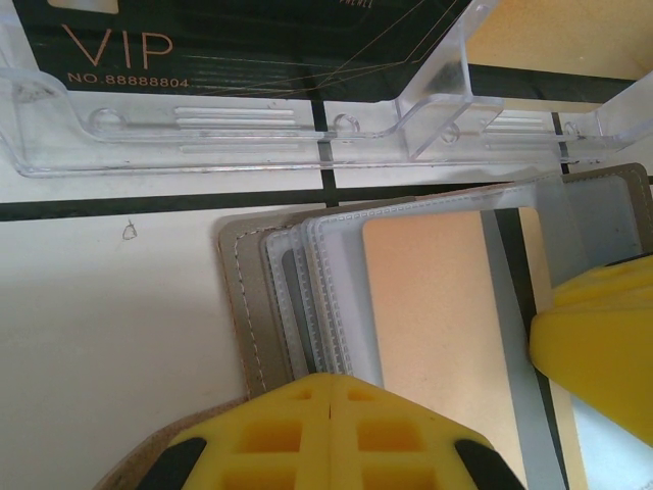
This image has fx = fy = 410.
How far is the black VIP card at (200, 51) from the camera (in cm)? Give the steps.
Physical size ≈ 9.0 cm
Endpoints: (33, 51), (434, 51)
Size in pixels = 434 − 33 = 401 px
Distance from the camera = focal length × physical size / size in pixels = 410 × 9.0 / 401 = 9.2 cm
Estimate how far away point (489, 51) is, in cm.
10.8
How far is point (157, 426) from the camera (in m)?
0.087
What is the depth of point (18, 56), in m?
0.088
